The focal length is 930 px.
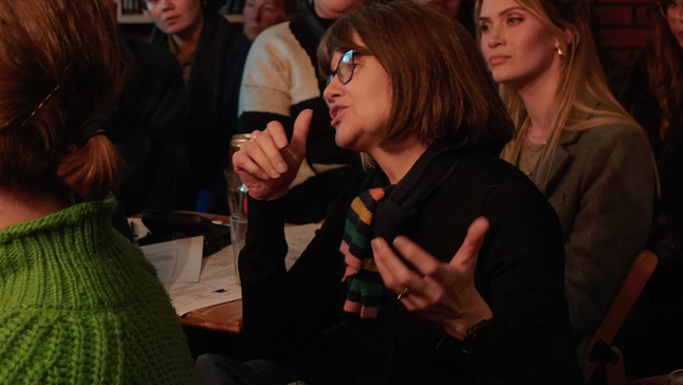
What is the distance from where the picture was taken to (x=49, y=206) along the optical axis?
115 centimetres

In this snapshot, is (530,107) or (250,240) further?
(530,107)

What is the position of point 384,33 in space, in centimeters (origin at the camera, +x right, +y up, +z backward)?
(8, 29, -171)

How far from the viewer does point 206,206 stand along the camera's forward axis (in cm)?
343

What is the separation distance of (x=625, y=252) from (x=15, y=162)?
1.43 m

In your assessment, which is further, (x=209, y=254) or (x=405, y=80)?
(x=209, y=254)

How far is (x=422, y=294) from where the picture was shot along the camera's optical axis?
1184 mm

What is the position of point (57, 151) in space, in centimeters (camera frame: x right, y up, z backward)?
(-35, 5, -112)

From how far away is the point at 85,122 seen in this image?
1146 millimetres

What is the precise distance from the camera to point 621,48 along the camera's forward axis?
4.57 m

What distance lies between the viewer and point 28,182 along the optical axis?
1120 mm

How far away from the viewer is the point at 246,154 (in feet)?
5.60

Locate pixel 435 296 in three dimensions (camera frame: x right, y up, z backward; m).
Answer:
(0.12, -0.13, -1.19)

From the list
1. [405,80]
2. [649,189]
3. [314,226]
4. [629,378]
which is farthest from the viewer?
[629,378]

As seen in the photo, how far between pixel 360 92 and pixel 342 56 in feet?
0.29

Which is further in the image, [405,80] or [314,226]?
[314,226]

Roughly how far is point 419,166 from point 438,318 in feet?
1.58

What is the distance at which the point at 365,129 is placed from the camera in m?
1.71

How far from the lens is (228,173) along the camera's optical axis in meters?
2.27

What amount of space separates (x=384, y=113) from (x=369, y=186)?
0.25 meters

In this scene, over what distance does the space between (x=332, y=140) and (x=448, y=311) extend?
1661 millimetres

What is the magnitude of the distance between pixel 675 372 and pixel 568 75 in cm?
115

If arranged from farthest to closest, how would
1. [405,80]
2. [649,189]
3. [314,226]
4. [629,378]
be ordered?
[629,378] → [314,226] → [649,189] → [405,80]
